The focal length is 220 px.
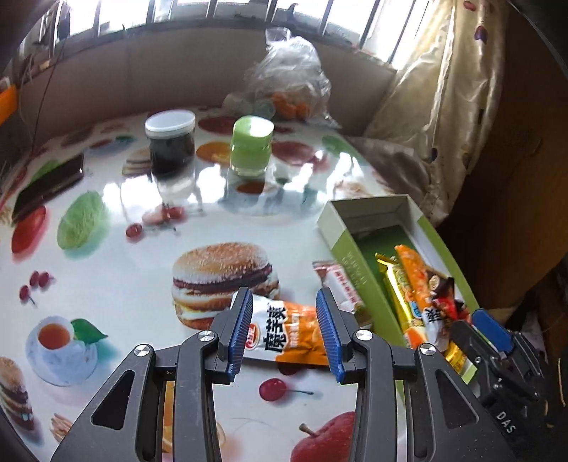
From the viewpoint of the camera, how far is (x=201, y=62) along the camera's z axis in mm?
344

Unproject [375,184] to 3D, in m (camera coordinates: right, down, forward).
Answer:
(0.157, -0.091, 0.335)

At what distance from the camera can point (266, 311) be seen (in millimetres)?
167

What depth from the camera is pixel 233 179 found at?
0.265m

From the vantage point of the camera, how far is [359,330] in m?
0.079

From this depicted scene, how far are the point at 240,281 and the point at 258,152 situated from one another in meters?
0.156

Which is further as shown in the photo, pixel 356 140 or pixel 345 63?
pixel 356 140

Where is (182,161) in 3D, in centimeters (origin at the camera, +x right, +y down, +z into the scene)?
(-13.6, -10.6, 26.3)

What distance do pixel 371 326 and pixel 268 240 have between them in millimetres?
130

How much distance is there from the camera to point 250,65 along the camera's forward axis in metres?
0.387

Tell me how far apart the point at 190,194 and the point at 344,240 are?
0.579 feet

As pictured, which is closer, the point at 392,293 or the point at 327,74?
the point at 392,293

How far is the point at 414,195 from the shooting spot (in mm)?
552

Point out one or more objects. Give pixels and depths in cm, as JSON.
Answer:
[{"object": "orange-and-white foil snack packet", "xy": [284, 334], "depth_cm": 15.6}]

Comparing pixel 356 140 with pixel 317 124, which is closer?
pixel 317 124

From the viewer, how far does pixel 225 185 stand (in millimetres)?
255

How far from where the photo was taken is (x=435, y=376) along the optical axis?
0.049 metres

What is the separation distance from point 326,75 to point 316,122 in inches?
8.99
